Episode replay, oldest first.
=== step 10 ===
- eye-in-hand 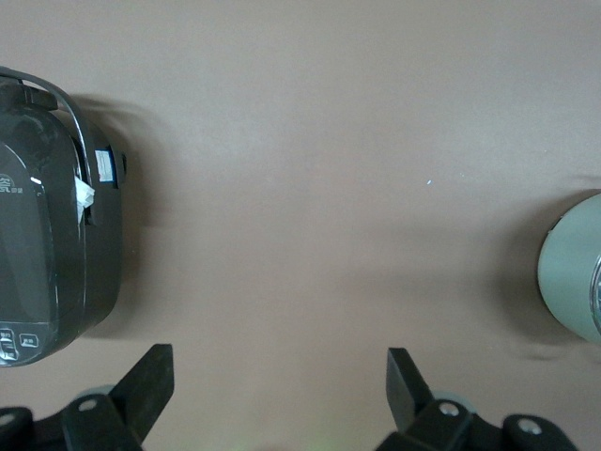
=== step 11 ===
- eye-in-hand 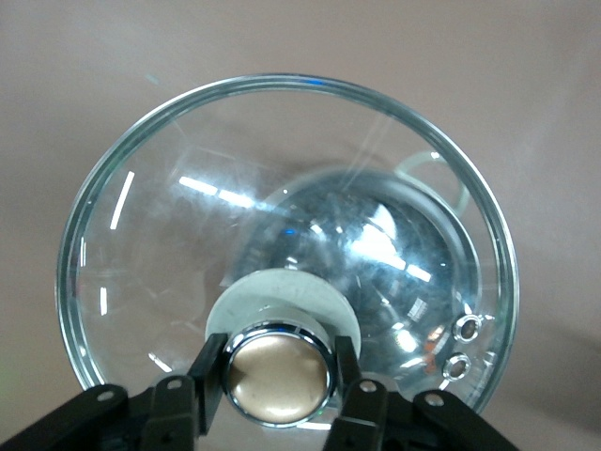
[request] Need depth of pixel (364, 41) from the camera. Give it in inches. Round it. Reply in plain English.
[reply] Approximately 17 in.
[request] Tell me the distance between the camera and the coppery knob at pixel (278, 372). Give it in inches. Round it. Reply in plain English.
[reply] About 5 in from the camera.
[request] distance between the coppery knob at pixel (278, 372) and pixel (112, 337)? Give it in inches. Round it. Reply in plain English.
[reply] My estimate is 5 in.
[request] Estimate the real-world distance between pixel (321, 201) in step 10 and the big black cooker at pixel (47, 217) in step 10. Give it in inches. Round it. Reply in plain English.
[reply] It's about 15 in.
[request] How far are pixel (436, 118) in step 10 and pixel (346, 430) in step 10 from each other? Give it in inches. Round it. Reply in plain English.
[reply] About 22 in.
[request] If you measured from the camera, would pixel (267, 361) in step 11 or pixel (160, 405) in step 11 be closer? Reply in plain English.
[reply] Pixel (160, 405) in step 11 is nearer the lens.
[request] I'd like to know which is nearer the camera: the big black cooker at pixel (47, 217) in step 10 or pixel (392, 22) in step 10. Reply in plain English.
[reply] The closer one is the big black cooker at pixel (47, 217) in step 10.
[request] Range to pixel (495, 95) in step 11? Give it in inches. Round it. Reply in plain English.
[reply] It's 17 in away.
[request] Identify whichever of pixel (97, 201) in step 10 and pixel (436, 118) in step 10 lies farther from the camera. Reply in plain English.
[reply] I'd go with pixel (436, 118) in step 10.
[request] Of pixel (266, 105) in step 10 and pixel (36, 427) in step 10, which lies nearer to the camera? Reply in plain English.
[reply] Looks like pixel (36, 427) in step 10.
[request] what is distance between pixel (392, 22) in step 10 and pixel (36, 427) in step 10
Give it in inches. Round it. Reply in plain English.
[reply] They're about 25 in apart.
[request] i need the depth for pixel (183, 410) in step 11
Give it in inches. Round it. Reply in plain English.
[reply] About 4 in from the camera.
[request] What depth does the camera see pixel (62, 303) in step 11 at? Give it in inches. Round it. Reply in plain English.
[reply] Looks like 8 in.
